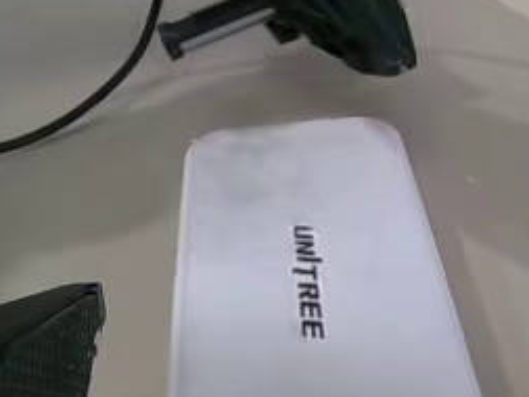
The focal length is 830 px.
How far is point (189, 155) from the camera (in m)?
0.320
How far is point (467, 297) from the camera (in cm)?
28.4
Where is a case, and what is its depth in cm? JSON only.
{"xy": [325, 368], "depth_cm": 23.0}
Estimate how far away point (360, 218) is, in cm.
28.0
